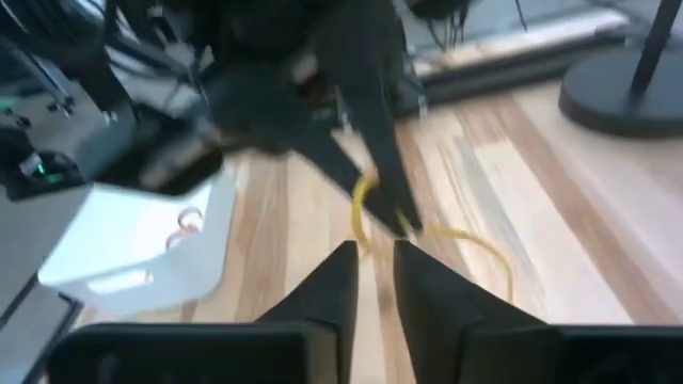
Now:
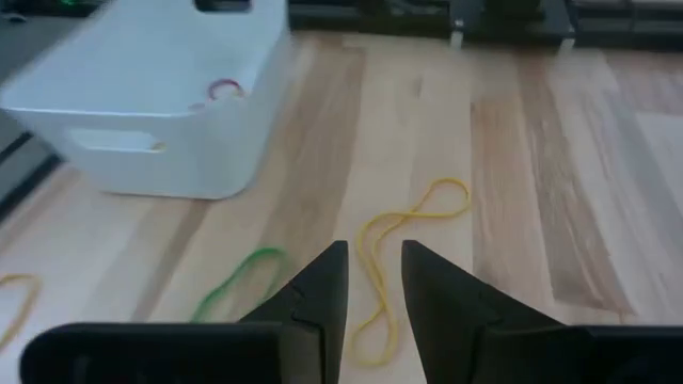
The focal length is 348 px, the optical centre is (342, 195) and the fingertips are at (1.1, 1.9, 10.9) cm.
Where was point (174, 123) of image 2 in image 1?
[158, 260]
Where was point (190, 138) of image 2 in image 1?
[171, 266]
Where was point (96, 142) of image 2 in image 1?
[107, 287]
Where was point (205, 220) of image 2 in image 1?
[195, 313]
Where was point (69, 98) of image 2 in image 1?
[80, 262]
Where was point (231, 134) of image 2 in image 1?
[197, 254]
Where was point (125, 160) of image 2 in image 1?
[129, 292]
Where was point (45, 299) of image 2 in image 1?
out of view
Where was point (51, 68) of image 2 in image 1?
[65, 246]
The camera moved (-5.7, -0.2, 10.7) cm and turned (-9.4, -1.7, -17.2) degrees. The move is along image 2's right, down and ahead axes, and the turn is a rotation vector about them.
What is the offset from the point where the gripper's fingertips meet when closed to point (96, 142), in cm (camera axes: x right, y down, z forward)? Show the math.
Match in image 1: (107, 287)
Lens distortion: small
Corrected for the turn = (107, 287) rotated by (9.4, 1.7, 17.2) degrees = (117, 159)
Shift in x = 117 - 96 = 21 px
Pixels from centre = 117 - 342 = -225 px
Depth = (focal length · move right - pixels from centre · move ahead) / shift = (348 · (-5.7) - (-225) · 10.7) / 21 = (-1983.6 - (-2407.5)) / 21 = 423.9 / 21 = 20.2 cm
Right of the camera ≈ -14.5 cm
Down from the camera ≈ -3.2 cm
Offset = (right, down, depth) - fingertips = (-14.5, -3.2, 20.2) - (1.1, 1.9, 10.9) = (-15.6, -5.1, 9.3) cm
Would closing now pinch that exact spot? no
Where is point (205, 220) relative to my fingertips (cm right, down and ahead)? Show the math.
Match in image 1: (195, 313)
Lens distortion: small, but there's too little parallax to triangulate reliably
Depth ≈ 23.7 cm
Right of the camera = (x - centre x) · depth / focal length = (205 - 342) · 23.7 / 348 = -9.3 cm
Down from the camera = (y - centre y) · depth / focal length = (220 - 195) · 23.7 / 348 = 1.7 cm
Offset = (right, down, depth) - fingertips = (-9.3, 1.7, 23.7) - (1.1, 1.9, 10.9) = (-10.4, -0.2, 12.8) cm
Would closing now pinch that exact spot? no
